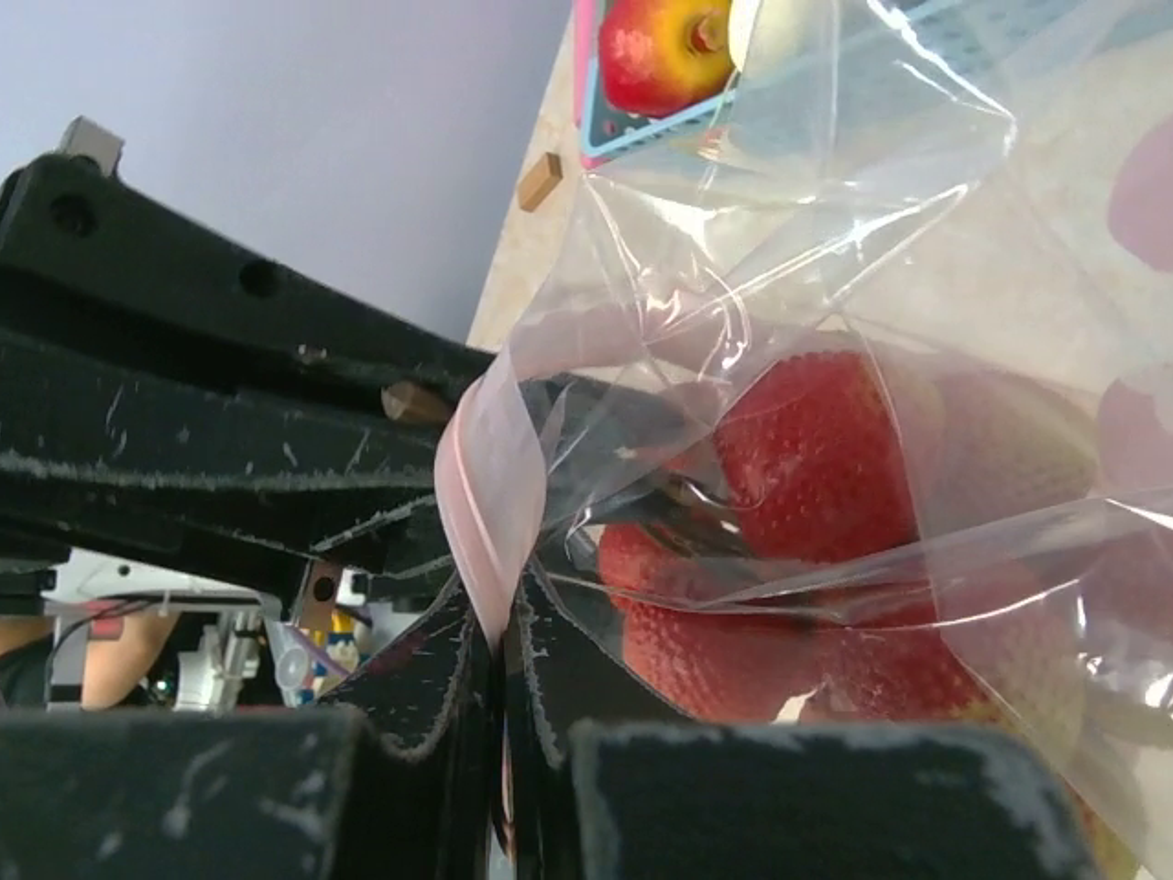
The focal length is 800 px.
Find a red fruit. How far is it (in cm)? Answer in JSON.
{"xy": [666, 65], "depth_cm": 38.5}
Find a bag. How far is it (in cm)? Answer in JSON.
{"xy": [1049, 316], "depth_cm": 30.3}
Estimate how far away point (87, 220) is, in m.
0.136
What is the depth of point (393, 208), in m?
0.751
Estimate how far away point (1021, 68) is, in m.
0.326
